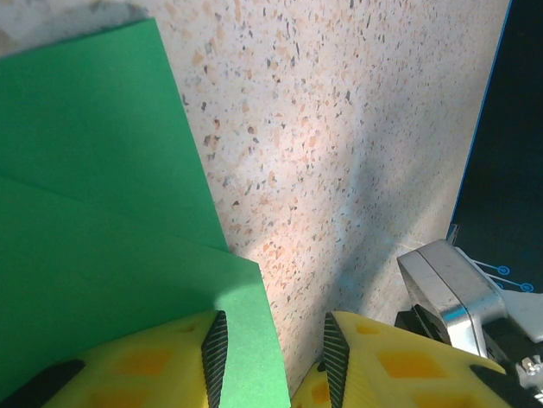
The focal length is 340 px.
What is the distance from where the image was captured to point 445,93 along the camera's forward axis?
258mm

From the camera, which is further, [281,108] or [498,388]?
[281,108]

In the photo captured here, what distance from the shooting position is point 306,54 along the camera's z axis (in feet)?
0.331

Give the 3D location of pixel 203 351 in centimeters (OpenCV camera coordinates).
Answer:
(-1.4, 3.1, 7.0)

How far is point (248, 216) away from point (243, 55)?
4.4 cm

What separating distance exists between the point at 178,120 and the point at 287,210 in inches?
2.22

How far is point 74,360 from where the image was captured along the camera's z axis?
0.063 meters

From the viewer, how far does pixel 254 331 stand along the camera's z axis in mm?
108

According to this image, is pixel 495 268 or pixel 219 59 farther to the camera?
pixel 495 268

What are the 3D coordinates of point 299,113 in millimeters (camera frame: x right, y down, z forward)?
(9, -29, 106)

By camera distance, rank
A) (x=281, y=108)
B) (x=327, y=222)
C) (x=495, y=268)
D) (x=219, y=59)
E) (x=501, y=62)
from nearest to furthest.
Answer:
1. (x=219, y=59)
2. (x=281, y=108)
3. (x=327, y=222)
4. (x=501, y=62)
5. (x=495, y=268)

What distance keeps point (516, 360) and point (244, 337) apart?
0.317ft

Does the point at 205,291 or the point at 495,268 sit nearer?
the point at 205,291

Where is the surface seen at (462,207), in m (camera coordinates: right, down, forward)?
(0.329, 0.007, 0.576)

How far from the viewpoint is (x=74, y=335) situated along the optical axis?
0.205 ft

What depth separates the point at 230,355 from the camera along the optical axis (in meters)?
0.104

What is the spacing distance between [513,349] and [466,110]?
0.991 ft

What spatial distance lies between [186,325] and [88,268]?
0.027m

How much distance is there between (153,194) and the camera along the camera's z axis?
0.069m

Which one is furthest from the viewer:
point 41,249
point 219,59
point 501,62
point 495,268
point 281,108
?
point 495,268

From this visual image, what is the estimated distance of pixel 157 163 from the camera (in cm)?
6.8

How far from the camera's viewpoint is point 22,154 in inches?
1.92

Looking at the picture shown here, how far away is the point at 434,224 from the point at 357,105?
30.2 centimetres
